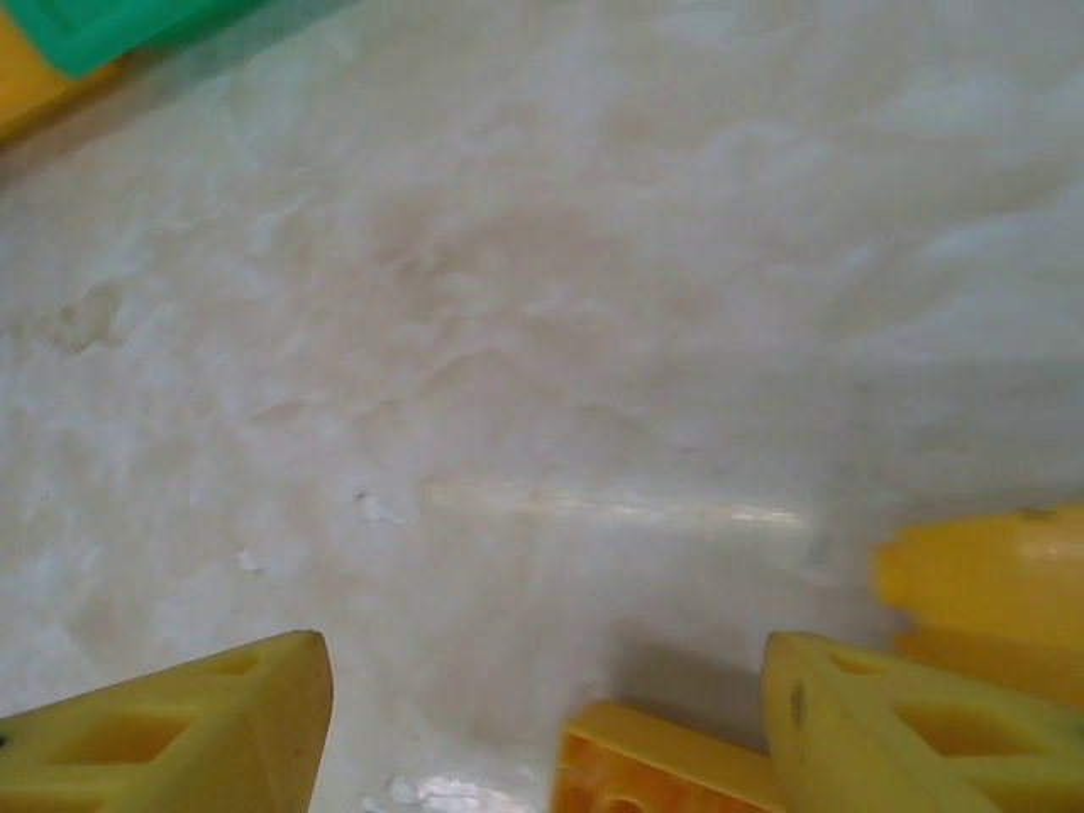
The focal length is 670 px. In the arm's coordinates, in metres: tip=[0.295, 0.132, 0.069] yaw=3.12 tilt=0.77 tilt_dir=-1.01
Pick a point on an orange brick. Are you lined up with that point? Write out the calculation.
Orange brick: pixel (669, 771)
Going straight down, the gripper lands at: (670, 616)
Offset right in the image ≈ 0.007 m
Offset up in the image ≈ -0.024 m
Image right, in the arm's axes = (cos(yaw), sin(yaw)) = (cos(3.12), sin(3.12)) = (-1.000, 0.022)
Image up, in the arm's axes = (-sin(yaw), cos(yaw)) = (-0.022, -1.000)
Move = offset right · image right + offset up · image up = 0.007 · (-1.000, 0.022) + (-0.024) · (-0.022, -1.000) = (-0.006, 0.024) m
Goal = tip + move = (0.295, 0.132) + (-0.006, 0.024) = (0.289, 0.156) m
Distance to move = √((-0.006)² + 0.024²) = 0.025 m
Lined up (within 0.02 m)? 0.025 ≥ 0.02, so no
